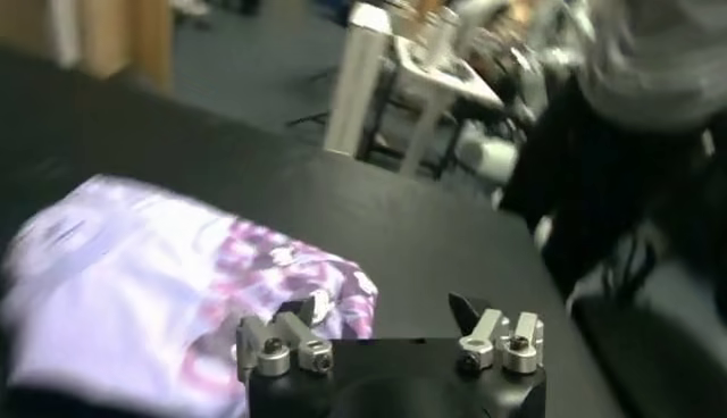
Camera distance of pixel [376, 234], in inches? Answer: Pixel [376, 234] has a depth from the camera of 18.1 inches.
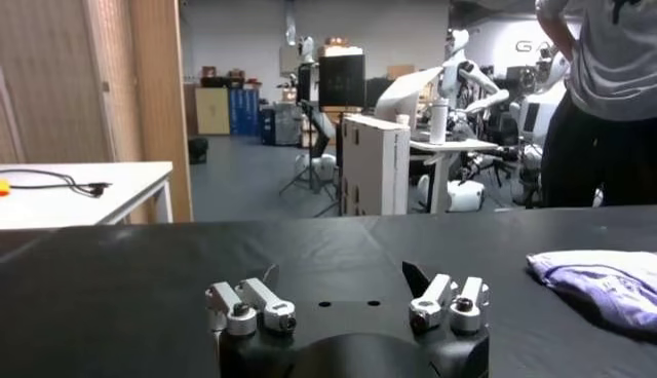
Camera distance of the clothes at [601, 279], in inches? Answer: The clothes at [601, 279] has a depth from the camera of 14.5 inches.
